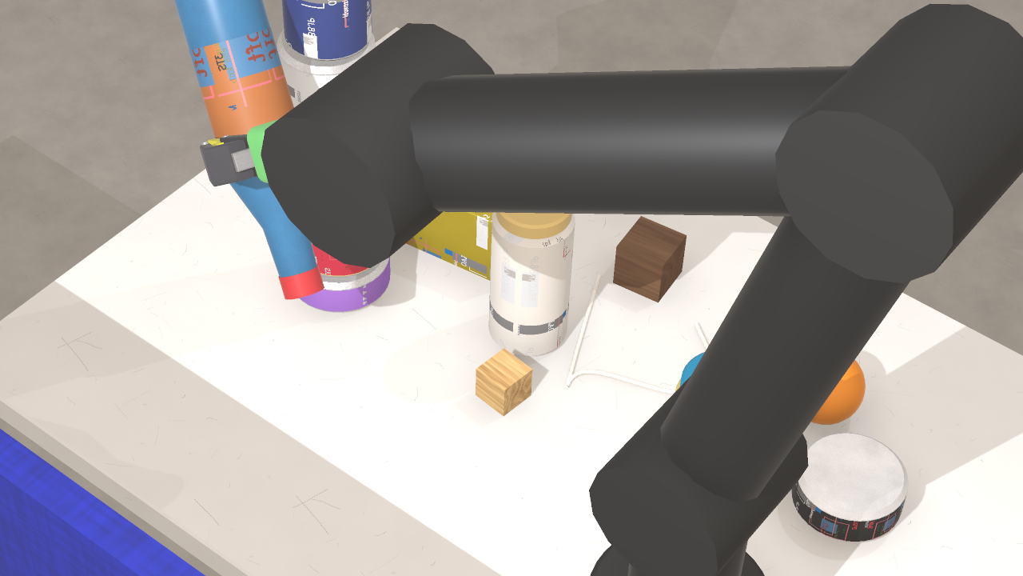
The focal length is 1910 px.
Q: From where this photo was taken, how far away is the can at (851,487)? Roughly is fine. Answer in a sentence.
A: It's roughly 1.4 metres from the lens.
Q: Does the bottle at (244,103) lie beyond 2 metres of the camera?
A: no
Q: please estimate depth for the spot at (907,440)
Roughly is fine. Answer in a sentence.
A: I'd say 1.5 metres.
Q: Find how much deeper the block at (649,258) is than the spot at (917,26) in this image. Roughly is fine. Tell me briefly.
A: 0.6 metres.
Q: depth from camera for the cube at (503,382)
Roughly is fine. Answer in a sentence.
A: Its depth is about 1.5 metres.
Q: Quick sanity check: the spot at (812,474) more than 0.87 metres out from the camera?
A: yes
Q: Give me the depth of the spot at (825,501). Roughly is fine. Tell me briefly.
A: Roughly 1.4 metres from the viewpoint.
